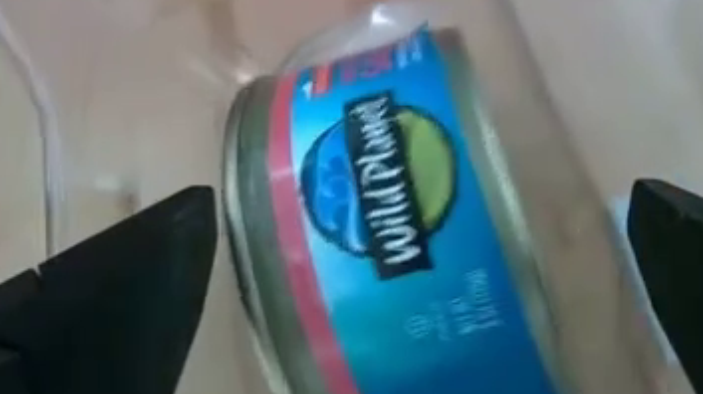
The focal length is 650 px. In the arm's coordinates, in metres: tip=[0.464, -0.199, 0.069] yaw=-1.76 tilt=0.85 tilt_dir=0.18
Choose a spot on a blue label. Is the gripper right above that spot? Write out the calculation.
Blue label: at (441, 353)
Spot straight below the gripper: (439, 217)
Gap right in the picture ≈ -0.001 m
Gap up in the picture ≈ -0.022 m
Picture right, in the arm's axes = (cos(yaw), sin(yaw)) = (cos(-1.76), sin(-1.76)) = (-0.188, -0.982)
Picture up, in the arm's axes = (-sin(yaw), cos(yaw)) = (0.982, -0.188)
Move = gap right × picture right + gap up × picture up = -0.001 × (-0.188, -0.982) + (-0.022) × (0.982, -0.188) = (-0.021, 0.005) m
Goal = tip + move = (0.464, -0.199) + (-0.021, 0.005) = (0.443, -0.194) m
Length of the move = √((-0.021)² + 0.005²) = 0.022 m
Lined up (within 0.02 m)? 0.022 ≥ 0.02, so no
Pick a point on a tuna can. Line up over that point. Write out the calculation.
Tuna can: at (391, 279)
Spot straight below the gripper: (439, 217)
Gap right in the picture ≈ -0.007 m
Gap up in the picture ≈ -0.011 m
Picture right, in the arm's axes = (cos(yaw), sin(yaw)) = (cos(-1.76), sin(-1.76)) = (-0.188, -0.982)
Picture up, in the arm's axes = (-sin(yaw), cos(yaw)) = (0.982, -0.188)
Move = gap right × picture right + gap up × picture up = -0.007 × (-0.188, -0.982) + (-0.011) × (0.982, -0.188) = (-0.009, 0.009) m
Goal = tip + move = (0.464, -0.199) + (-0.009, 0.009) = (0.455, -0.190) m
Length of the move = √((-0.009)² + 0.009²) = 0.013 m
Lined up to begin with (within 0.02 m)? 0.013 < 0.02, so yes
